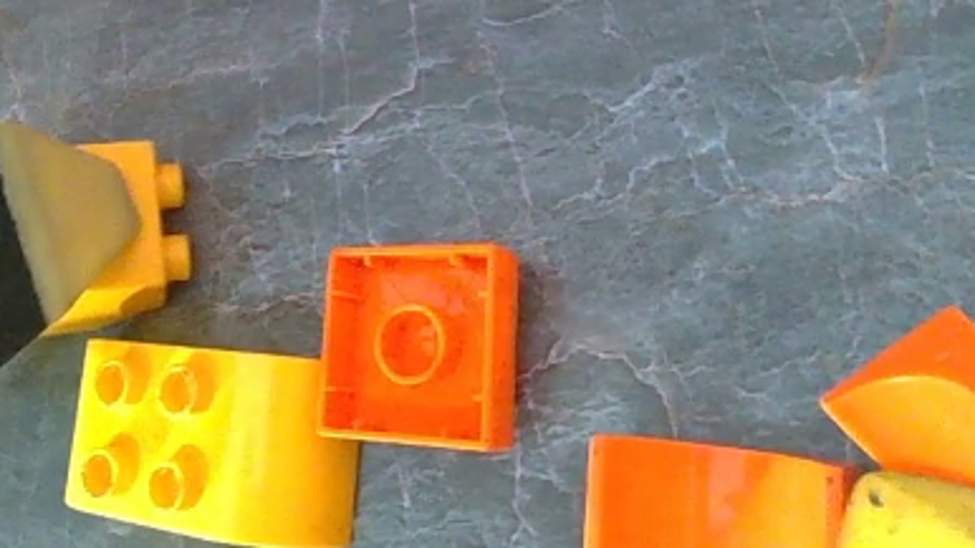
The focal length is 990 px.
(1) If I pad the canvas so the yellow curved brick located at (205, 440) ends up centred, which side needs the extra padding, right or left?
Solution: left
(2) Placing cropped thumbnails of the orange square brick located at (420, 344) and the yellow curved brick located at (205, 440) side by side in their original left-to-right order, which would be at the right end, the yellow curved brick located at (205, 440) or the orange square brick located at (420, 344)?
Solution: the orange square brick
